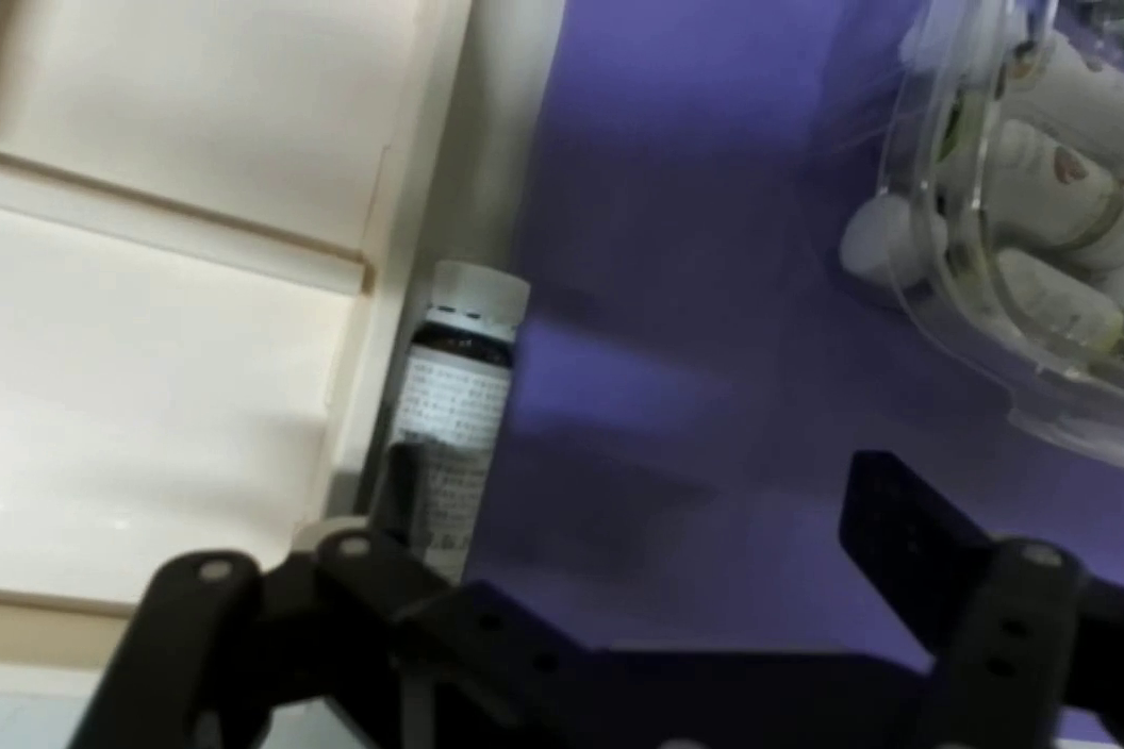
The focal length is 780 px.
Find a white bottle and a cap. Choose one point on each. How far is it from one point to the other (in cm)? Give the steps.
White bottle: at (1074, 97), depth ≈ 19.6 cm
Cap: at (478, 301), depth ≈ 16.7 cm
Gap across the image ≈ 15.8 cm
Depth gap = 19.6 − 16.7 = 2.9 cm
Straight-line distance = √(gap across the image² + depth gap²) = √(15.8² + 2.9²) = 16.1 cm
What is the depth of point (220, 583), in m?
0.10
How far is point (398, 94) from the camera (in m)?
0.18
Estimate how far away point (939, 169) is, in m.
0.19
